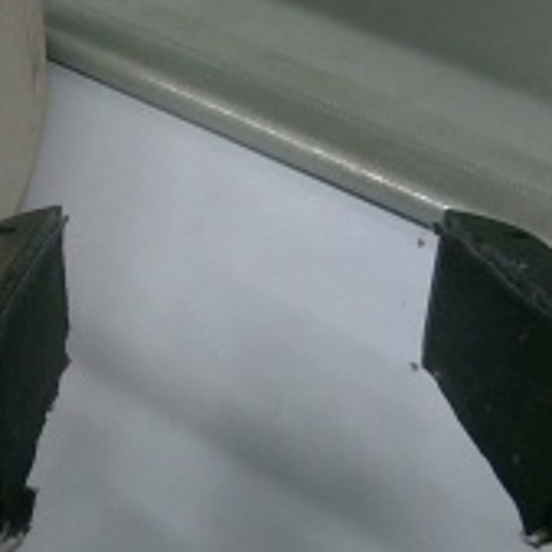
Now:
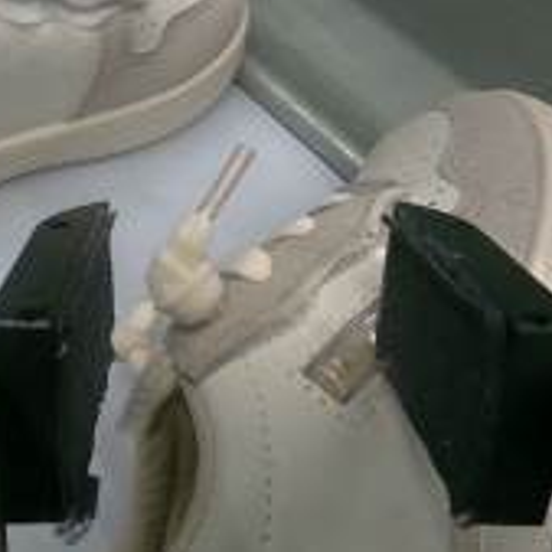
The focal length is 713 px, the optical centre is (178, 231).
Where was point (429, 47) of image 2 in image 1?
out of view
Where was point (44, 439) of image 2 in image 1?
on the gripper
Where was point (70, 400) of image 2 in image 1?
on the gripper
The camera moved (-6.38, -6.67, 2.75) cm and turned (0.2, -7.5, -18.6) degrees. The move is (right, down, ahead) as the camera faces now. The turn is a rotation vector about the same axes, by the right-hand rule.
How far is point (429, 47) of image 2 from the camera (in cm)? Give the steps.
In image 1: out of view, so can't triangulate
Depth by eye ≈ 27.0 cm
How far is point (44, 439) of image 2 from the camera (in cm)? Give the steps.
In image 1: it moves with the camera, so can't triangulate
Depth by eye ≈ 7.1 cm
